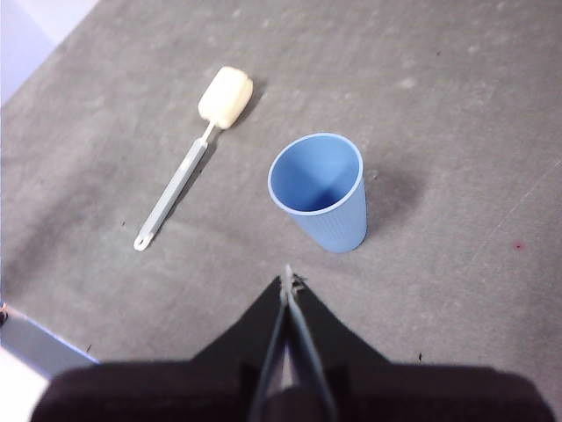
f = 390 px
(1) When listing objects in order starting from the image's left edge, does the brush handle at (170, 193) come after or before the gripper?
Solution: before
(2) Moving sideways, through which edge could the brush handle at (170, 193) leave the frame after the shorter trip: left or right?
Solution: left
